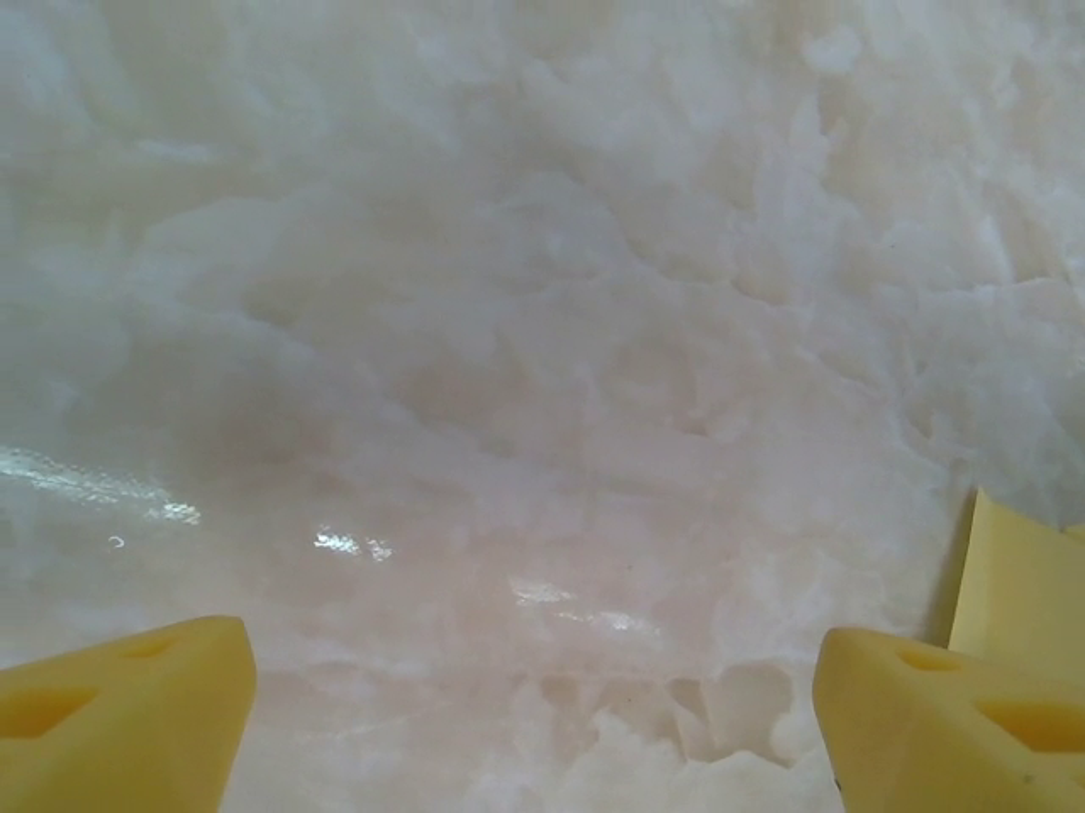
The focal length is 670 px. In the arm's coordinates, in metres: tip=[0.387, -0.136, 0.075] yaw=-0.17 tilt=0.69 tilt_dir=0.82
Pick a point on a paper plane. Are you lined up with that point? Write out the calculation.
Paper plane: at (1026, 585)
Where the gripper would land if lowered vertically: (420, 590)
Offset right in the picture: about 0.205 m
Offset up in the picture: about -0.010 m
Picture right, in the arm's axes = (cos(yaw), sin(yaw)) = (cos(-0.17), sin(-0.17)) = (0.986, -0.169)
Picture up, in the arm's axes = (-sin(yaw), cos(yaw)) = (0.169, 0.986)
Move = offset right * picture right + offset up * picture up = 0.205 * (0.986, -0.169) + (-0.010) * (0.169, 0.986) = (0.200, -0.045) m
Target = tip + move = (0.387, -0.136) + (0.200, -0.045) = (0.587, -0.181) m
Distance to move = sqrt(0.200^2 + (-0.045)^2) = 0.205 m
Lined up (within 0.02 m)? 0.205 >= 0.02, so no
